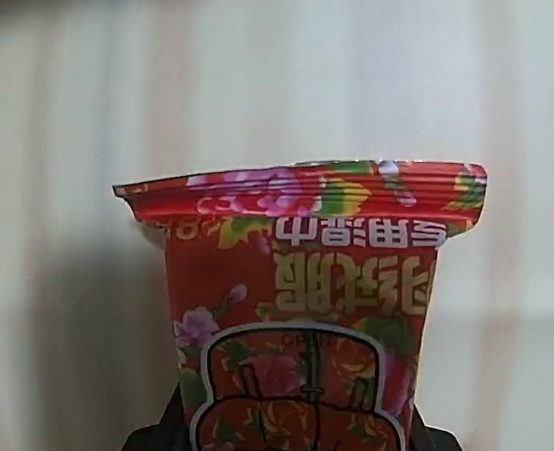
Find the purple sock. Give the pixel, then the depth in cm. Not visible
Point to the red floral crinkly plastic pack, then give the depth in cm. 305,364, 8.5 centimetres
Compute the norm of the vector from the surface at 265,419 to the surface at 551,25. 15.5 centimetres
